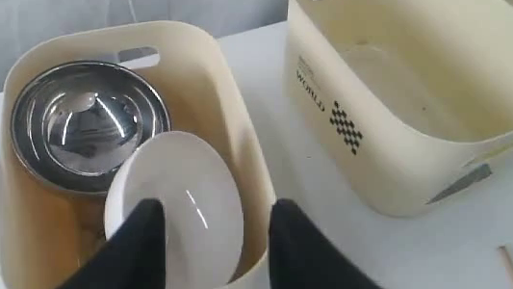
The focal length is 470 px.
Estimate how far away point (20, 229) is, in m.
0.318
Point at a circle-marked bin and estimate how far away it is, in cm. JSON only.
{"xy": [401, 79], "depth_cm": 57.8}
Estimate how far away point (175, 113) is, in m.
0.501
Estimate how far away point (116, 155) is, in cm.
38.6
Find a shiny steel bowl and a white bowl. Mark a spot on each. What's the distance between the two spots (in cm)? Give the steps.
Shiny steel bowl: at (81, 118), depth ~ 39.2 cm
White bowl: at (175, 169), depth ~ 33.5 cm
Gap in the image plane ~ 8.9 cm
Depth gap = 39.2 - 33.5 = 5.7 cm
Total distance = sqrt(gap in the image plane**2 + depth gap**2) = sqrt(8.9**2 + 5.7**2) = 10.6 cm
